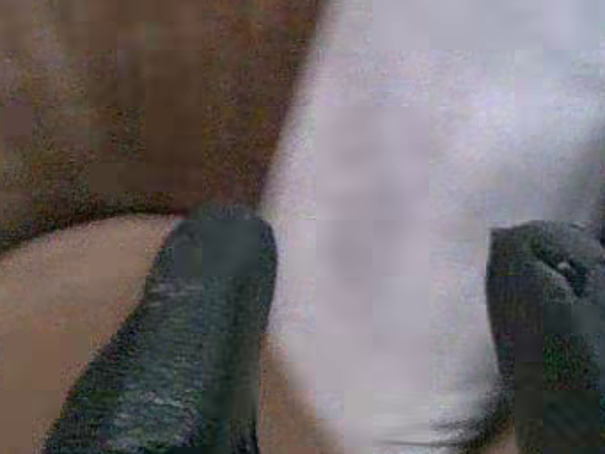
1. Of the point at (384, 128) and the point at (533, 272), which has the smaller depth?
the point at (533, 272)
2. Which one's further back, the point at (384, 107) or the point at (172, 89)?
the point at (172, 89)
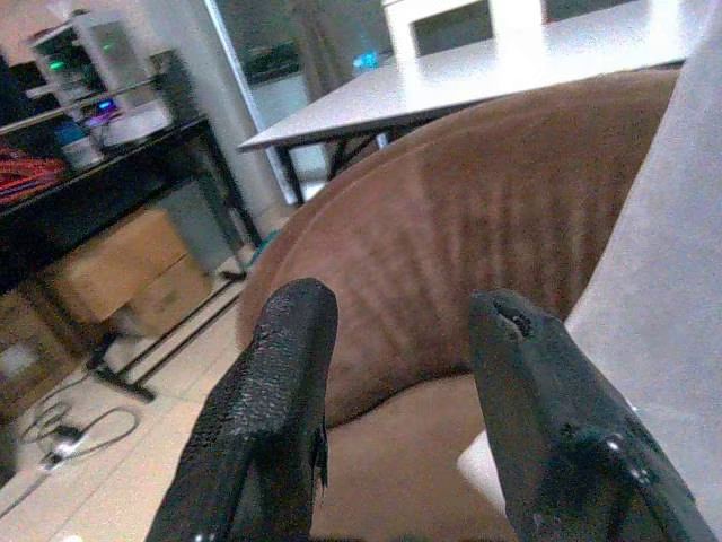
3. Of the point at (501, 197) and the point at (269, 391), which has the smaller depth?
the point at (269, 391)
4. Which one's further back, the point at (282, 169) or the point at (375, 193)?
the point at (282, 169)
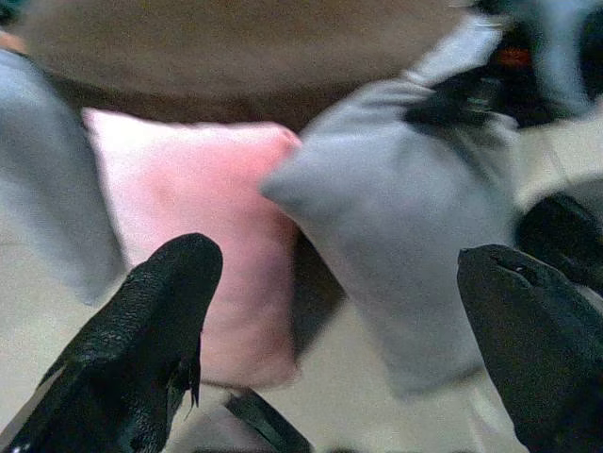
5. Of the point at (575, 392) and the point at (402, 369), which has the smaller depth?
the point at (575, 392)
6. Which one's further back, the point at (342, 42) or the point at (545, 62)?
the point at (342, 42)
